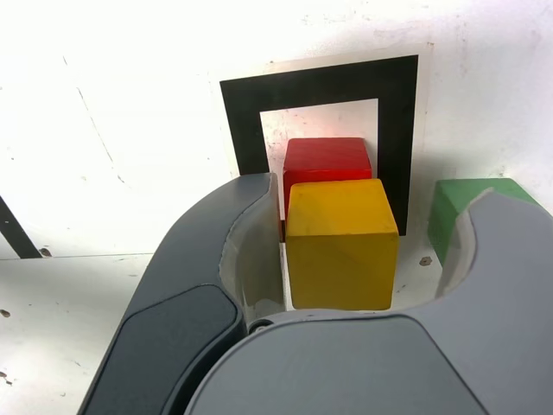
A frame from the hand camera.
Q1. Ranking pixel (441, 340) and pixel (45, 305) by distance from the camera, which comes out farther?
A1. pixel (45, 305)

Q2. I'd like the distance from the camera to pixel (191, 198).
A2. ~21.5 centimeters

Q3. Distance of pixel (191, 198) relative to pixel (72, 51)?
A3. ~10.1 centimeters

